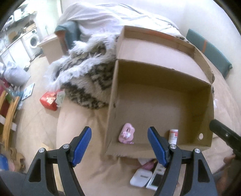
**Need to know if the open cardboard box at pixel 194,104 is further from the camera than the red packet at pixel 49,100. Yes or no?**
No.

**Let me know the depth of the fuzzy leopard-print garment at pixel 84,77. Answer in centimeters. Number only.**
24.0

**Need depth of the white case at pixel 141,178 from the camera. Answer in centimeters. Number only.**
16.0

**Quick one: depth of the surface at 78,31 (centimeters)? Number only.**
36.1

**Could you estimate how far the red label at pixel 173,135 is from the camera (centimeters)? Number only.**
21.6

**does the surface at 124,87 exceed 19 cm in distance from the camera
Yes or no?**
Yes.

